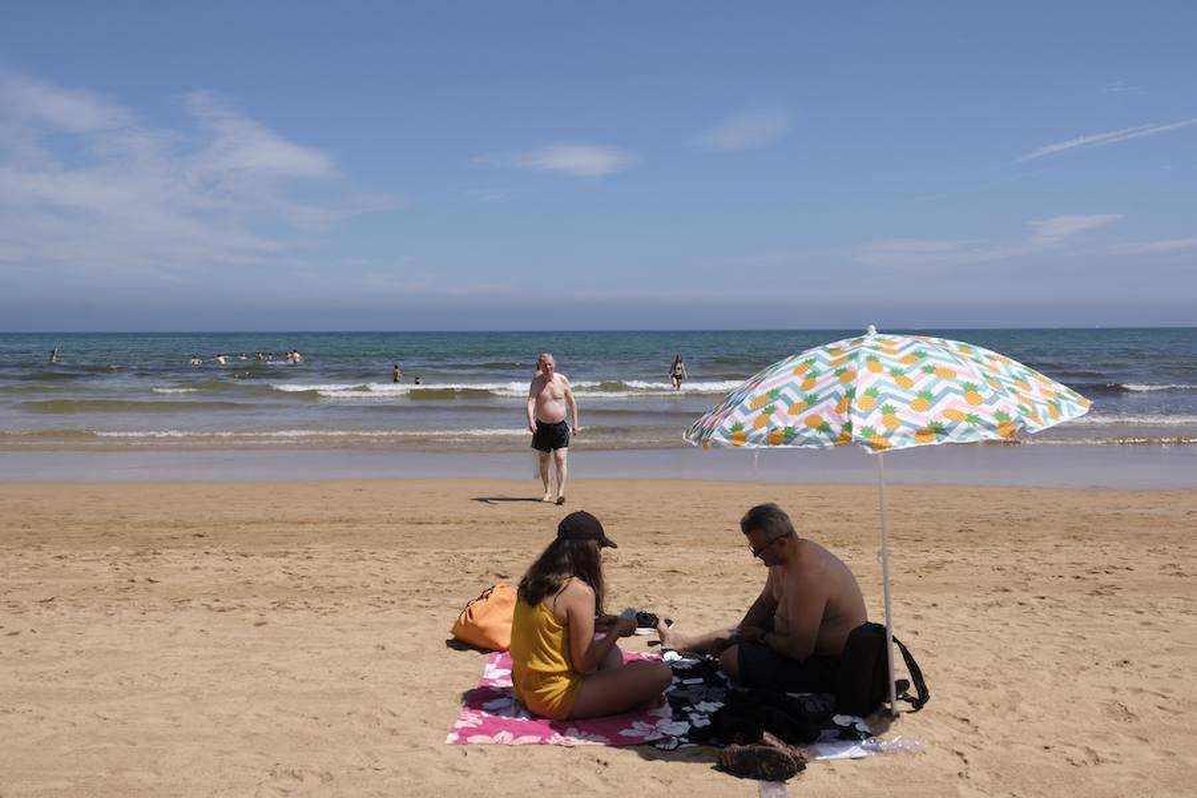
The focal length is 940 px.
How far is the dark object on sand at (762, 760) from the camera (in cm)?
389.3
